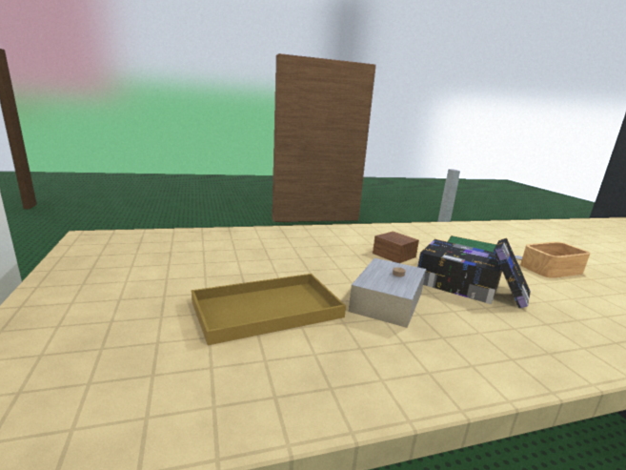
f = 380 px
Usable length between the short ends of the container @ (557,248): 3 inches
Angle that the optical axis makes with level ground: 18 degrees
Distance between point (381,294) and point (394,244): 7 inches
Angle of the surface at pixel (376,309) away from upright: 0 degrees
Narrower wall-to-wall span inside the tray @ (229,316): 3 inches
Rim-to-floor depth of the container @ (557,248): 1 inch
